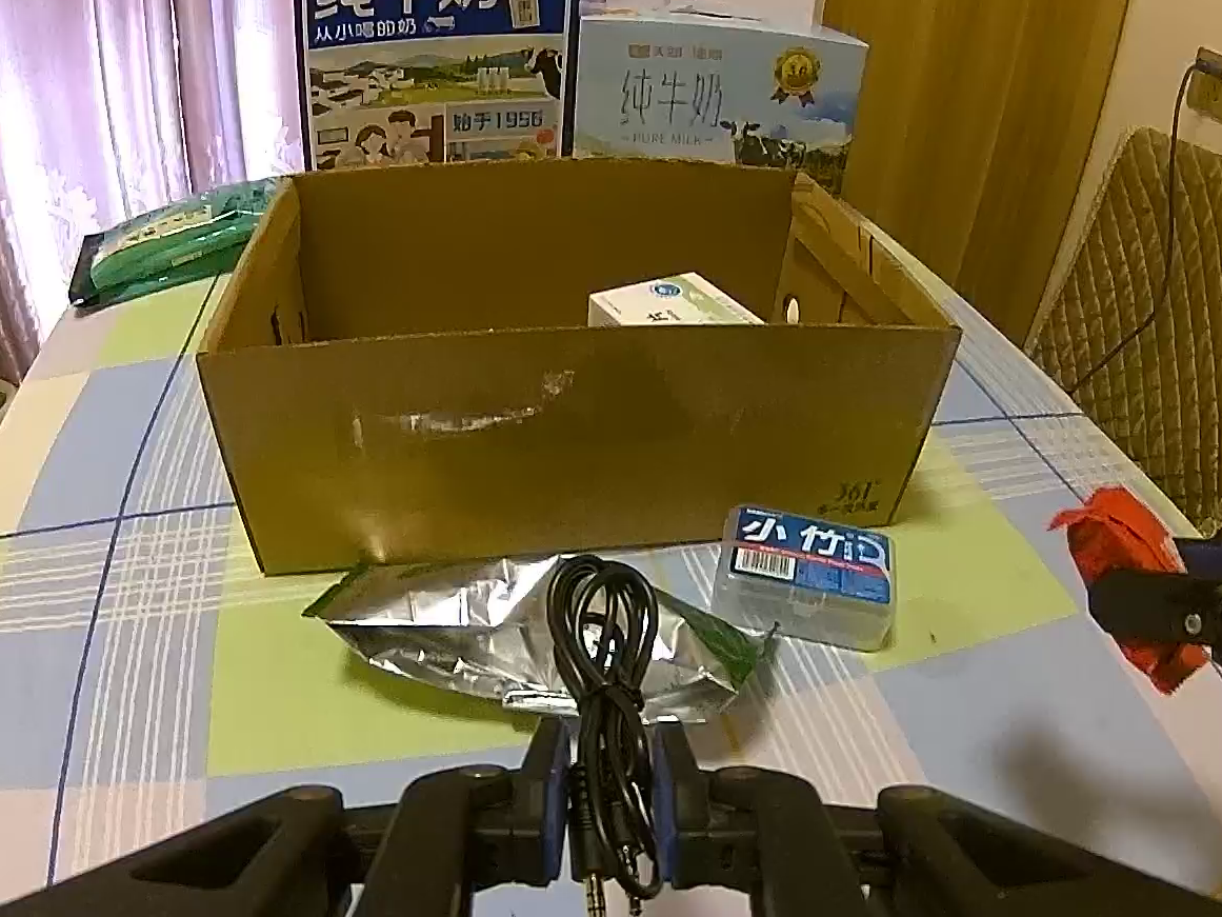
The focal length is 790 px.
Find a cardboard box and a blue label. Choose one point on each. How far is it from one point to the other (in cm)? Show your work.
Cardboard box: at (413, 393), depth ≈ 30.8 cm
Blue label: at (810, 554), depth ≈ 36.3 cm
Difference in the image plane ≈ 18.5 cm
Depth difference = 36.3 - 30.8 = 5.5 cm
Straight-line distance = √(difference in the image plane² + depth difference²) = √(18.5² + 5.5²) = 19.3 cm
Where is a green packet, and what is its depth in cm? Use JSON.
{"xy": [185, 240], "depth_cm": 55.5}
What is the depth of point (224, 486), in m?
0.410
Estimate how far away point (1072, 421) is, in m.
0.538
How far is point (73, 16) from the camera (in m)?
0.942
